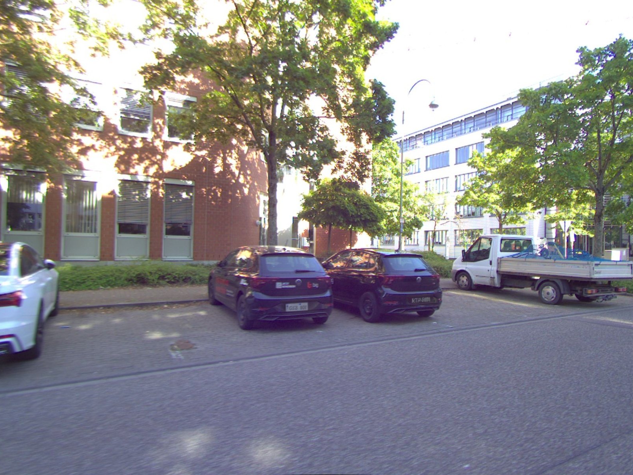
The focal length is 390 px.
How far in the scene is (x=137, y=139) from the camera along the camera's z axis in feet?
53.0

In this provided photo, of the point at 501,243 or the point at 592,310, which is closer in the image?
the point at 592,310

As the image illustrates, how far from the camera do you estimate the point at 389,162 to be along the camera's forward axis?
3211cm

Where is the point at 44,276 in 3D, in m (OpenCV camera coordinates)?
(-4.38, 0.61, 6.44)

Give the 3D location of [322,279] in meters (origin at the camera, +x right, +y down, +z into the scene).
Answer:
(0.12, 0.74, 7.15)

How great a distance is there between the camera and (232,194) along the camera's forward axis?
1800 centimetres

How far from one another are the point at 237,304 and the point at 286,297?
96 centimetres

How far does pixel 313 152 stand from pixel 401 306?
15.6 feet

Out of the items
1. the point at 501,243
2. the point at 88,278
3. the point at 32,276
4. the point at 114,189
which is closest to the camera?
the point at 32,276

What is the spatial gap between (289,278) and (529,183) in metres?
17.7

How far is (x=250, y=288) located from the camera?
6.64 meters

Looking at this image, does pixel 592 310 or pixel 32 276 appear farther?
pixel 592 310

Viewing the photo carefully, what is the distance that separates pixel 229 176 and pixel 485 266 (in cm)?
1148

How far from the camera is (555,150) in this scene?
1377cm

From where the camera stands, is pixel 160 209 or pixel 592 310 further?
pixel 160 209

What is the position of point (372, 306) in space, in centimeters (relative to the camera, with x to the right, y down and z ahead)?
(114, 136, 786)

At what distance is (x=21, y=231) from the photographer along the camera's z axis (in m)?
14.5

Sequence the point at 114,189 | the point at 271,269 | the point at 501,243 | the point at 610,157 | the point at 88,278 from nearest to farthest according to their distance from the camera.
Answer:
1. the point at 271,269
2. the point at 88,278
3. the point at 501,243
4. the point at 114,189
5. the point at 610,157

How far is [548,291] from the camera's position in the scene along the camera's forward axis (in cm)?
1072

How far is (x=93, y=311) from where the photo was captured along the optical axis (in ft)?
26.4

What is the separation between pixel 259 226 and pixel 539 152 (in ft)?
44.2

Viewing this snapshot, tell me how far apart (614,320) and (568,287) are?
2.85 meters

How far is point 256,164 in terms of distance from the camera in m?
19.5
